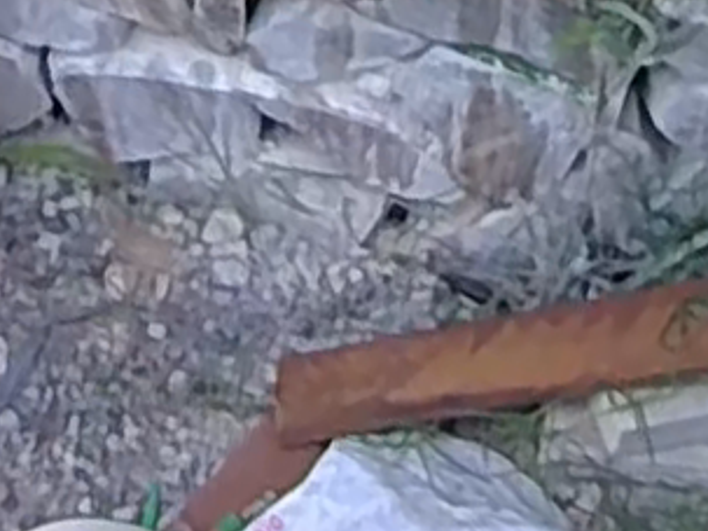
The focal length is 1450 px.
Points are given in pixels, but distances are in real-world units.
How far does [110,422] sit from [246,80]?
11.11 inches

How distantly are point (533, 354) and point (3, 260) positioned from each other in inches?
16.86

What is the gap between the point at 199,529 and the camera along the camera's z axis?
1.030m

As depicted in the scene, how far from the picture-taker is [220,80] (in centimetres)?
104.6

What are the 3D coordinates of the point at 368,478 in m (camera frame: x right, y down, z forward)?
(0.010, 0.145, 0.989)

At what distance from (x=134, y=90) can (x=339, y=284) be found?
221mm

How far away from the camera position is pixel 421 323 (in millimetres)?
1143

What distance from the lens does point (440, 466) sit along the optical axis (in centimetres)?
100.9

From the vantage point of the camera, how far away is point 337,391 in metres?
1.078

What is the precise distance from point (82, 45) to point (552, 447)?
443 mm

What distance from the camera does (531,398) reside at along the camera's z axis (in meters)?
1.041

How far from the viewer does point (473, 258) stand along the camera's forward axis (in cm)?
115.2

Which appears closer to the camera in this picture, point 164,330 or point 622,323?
point 622,323

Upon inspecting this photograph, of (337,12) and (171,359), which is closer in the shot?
(337,12)

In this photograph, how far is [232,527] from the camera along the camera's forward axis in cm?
100.9

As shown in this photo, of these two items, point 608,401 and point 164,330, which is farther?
point 164,330

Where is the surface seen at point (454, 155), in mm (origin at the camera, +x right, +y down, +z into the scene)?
(73, -79, 1052)

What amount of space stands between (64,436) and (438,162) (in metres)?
0.350

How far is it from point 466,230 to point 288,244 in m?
0.142

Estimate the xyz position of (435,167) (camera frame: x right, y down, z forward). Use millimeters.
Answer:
(60, -72, 1071)

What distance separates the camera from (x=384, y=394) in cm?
106.7
